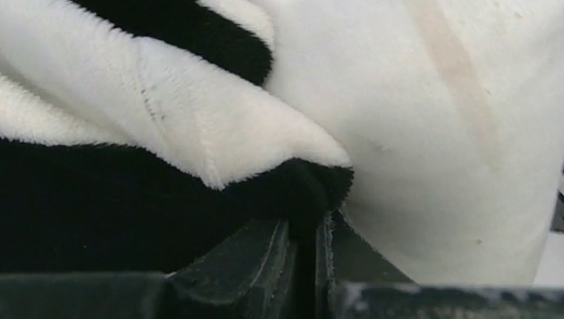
Q: Depth ordering question: the spot at pixel (468, 208) in front of the spot at pixel (358, 9) relative to the camera? (Y/N)
A: N.
Q: Tell me the distance from the viewpoint to the spot at pixel (272, 174). I need it in centimeters.
A: 9.9 cm.
Q: Estimate the distance between the camera and the spot at pixel (368, 24). I need it in centimeters.
A: 9.6 cm.
Q: Would you say the spot at pixel (178, 81) sits under 16 cm away from the camera? (Y/N)
A: Y.
Q: Camera-to-spot at pixel (215, 25) range (centimeters)?
A: 10.0 cm.
Q: What depth does the camera see the spot at pixel (18, 116) at (centimeters)?
A: 9.9 cm.
